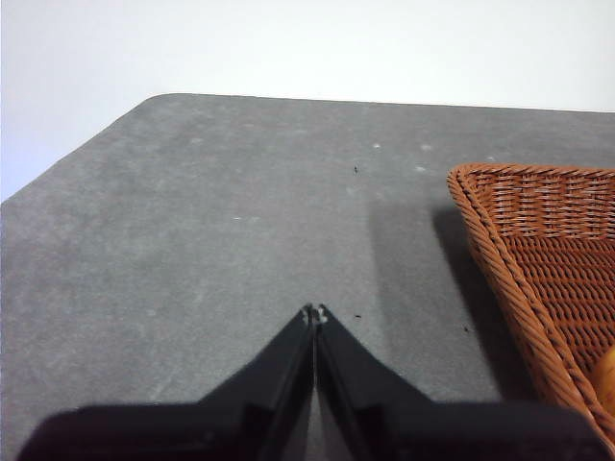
What depth does the camera see the point at [70, 17] at? Measure in cm.
Answer:
66.5 centimeters
What's the depth of the point at [65, 309] in this frame? Measure in cm.
Answer:
29.4 centimeters
Report the depth difference of the point at [74, 69] with respect to the point at [263, 296]. Measure in cm.
Answer:
39.2 centimeters
Could you figure out which of the point at [523, 160] and the point at [75, 422] is farther away?
Answer:
the point at [523, 160]
